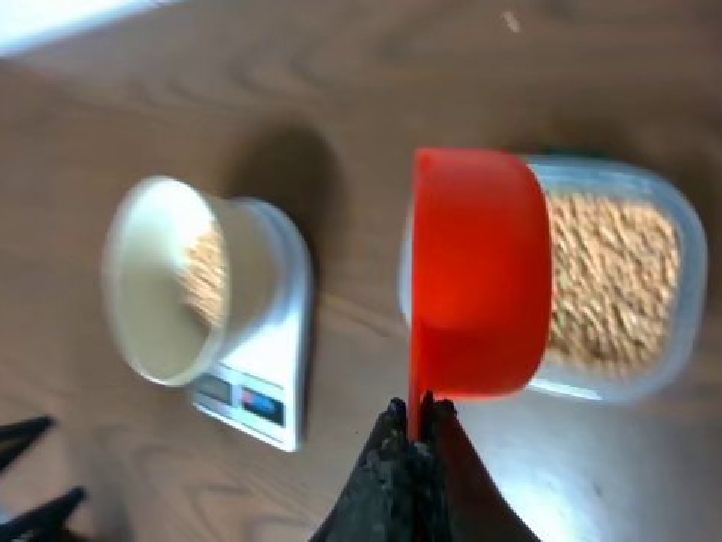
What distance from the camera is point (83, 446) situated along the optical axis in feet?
2.38

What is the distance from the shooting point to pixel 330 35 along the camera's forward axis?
445 millimetres

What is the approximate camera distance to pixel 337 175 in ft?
1.44

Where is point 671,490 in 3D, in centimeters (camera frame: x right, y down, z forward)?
(18.5, 13.0, 27.4)

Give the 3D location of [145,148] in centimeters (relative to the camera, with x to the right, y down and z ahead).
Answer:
(-26.9, -15.4, 63.3)

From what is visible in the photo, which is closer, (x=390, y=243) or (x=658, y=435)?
(x=658, y=435)

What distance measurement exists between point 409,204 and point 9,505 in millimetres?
931

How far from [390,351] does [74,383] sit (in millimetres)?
565

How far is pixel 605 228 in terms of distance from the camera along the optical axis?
25.0 cm

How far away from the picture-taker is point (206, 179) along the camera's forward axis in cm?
55.4

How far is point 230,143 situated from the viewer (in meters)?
0.53

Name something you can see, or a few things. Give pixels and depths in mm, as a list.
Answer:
- scoop (477,274): 94 mm

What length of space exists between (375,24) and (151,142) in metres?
0.35

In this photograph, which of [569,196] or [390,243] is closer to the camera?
[569,196]

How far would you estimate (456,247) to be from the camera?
0.10 meters

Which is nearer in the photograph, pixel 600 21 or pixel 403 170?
pixel 600 21

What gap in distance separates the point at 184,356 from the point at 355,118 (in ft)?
0.86

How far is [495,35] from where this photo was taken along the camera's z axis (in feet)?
1.14
